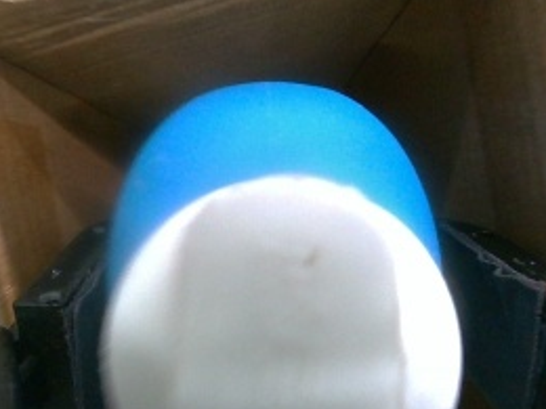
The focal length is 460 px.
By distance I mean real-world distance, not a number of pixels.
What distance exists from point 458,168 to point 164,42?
74 mm

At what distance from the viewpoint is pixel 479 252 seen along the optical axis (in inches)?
3.14

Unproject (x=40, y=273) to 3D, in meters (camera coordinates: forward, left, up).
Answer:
(0.069, 0.036, -0.011)

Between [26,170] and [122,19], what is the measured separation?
34mm

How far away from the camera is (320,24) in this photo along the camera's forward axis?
0.112 meters

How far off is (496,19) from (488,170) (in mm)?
31

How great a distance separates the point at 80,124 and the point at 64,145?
0.041ft

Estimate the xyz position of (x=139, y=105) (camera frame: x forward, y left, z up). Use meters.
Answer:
(0.127, 0.038, 0.028)

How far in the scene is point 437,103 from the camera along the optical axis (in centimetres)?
11.6

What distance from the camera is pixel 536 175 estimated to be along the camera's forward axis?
86mm

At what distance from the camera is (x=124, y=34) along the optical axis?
86 mm

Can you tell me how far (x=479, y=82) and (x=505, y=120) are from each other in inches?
0.40

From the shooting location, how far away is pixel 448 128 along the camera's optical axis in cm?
11.4

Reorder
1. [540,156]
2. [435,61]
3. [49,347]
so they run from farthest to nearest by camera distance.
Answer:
[435,61] → [540,156] → [49,347]

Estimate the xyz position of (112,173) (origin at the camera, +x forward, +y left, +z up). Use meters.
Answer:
(0.119, 0.043, 0.008)

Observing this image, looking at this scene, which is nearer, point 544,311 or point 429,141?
point 544,311

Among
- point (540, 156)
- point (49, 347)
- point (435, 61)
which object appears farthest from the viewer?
point (435, 61)

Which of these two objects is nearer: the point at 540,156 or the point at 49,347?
the point at 49,347

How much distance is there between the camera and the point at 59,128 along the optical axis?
4.02 inches

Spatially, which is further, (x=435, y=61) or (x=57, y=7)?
(x=435, y=61)

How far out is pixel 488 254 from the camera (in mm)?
78

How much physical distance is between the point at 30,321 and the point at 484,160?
93 millimetres

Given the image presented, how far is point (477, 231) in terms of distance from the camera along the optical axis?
8.8 cm
